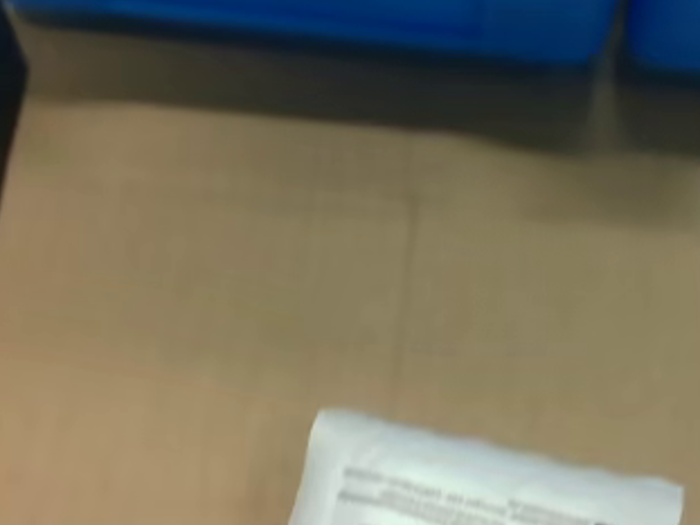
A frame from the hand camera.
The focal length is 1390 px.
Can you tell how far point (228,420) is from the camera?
Maybe 305 mm.
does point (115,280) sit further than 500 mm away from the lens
no
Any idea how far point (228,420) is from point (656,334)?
About 97 mm.
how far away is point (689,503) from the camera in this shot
Roughly 291 mm from the viewpoint.
